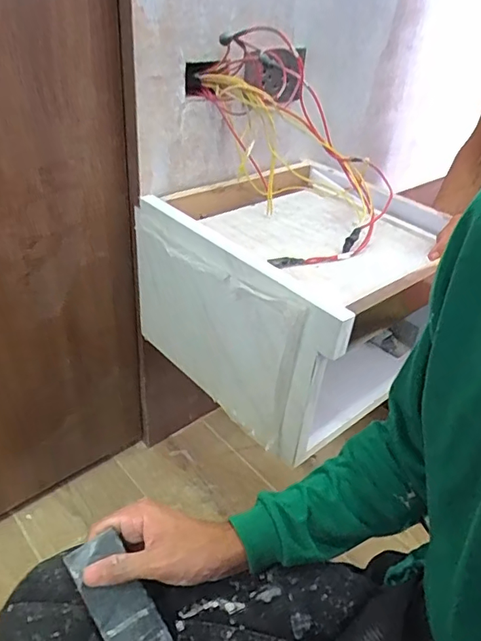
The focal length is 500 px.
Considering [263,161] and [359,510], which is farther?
[263,161]

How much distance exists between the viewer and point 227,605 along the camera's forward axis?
446 mm

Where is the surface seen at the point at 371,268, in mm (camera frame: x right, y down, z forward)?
(170, -68, 644)

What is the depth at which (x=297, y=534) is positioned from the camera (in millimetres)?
456

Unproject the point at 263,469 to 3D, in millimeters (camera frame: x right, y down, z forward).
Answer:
(48, 308, 1023)

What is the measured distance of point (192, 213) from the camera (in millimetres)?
716

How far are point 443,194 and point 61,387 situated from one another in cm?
72.3

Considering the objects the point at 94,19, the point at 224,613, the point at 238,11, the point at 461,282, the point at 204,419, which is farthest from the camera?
the point at 204,419

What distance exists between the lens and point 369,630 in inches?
16.11

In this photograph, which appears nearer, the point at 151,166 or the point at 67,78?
the point at 67,78

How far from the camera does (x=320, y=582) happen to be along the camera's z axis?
1.539 ft

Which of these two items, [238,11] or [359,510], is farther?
[238,11]

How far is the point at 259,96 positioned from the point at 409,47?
0.402 m

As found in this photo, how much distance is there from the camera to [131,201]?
2.272ft

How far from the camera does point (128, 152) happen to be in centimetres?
65.9

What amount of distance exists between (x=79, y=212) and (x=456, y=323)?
53.1cm

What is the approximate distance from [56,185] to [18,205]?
0.052 m

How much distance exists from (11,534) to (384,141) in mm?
999

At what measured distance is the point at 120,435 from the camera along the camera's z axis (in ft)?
3.170

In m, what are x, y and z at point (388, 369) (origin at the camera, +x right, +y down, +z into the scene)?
(0.242, 0.080, 0.811)

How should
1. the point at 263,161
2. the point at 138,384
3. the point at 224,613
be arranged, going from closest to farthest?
the point at 224,613, the point at 263,161, the point at 138,384

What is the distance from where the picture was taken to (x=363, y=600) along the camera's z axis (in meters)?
0.445

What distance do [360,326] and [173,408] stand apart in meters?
0.577
